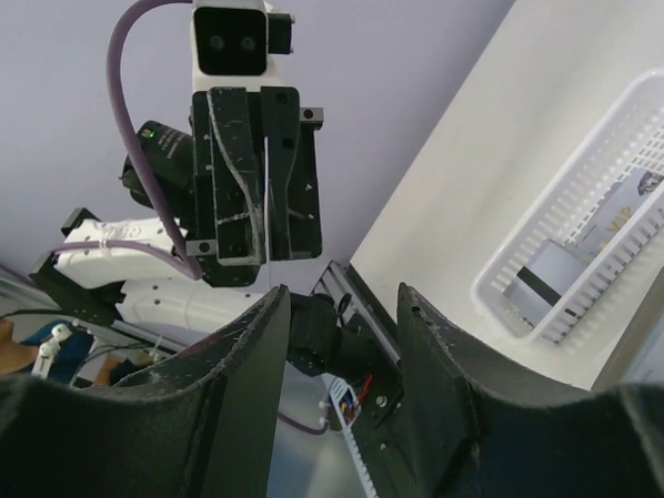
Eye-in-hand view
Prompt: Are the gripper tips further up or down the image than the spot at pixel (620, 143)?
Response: Down

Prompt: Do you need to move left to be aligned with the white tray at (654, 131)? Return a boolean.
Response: False

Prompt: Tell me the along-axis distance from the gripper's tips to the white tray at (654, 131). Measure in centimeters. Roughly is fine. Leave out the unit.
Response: 25

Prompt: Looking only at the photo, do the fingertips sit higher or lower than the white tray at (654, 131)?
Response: Lower

